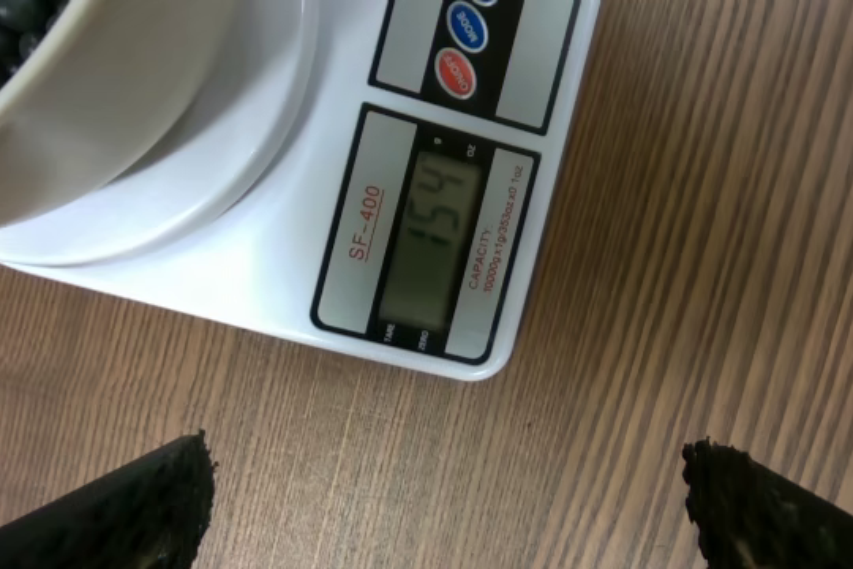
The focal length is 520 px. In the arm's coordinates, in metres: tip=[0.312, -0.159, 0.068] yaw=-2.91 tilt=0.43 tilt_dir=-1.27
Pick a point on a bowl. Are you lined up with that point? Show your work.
Bowl: at (114, 109)
Spot straight below the gripper: (466, 389)
Gap right in the picture ~ -0.058 m
Gap up in the picture ~ 0.063 m
Picture right, in the arm's axes = (cos(yaw), sin(yaw)) = (cos(-2.91), sin(-2.91)) = (-0.973, -0.230)
Picture up, in the arm's axes = (-sin(yaw), cos(yaw)) = (0.230, -0.973)
Move = gap right * picture right + gap up * picture up = -0.058 * (-0.973, -0.230) + 0.063 * (0.230, -0.973) = (0.071, -0.048) m
Target = tip + move = (0.312, -0.159) + (0.071, -0.048) = (0.383, -0.207) m
Length of the move = sqrt(0.071**2 + (-0.048)**2) = 0.086 m
Lined up (within 0.02 m)? 0.086 >= 0.02, so no
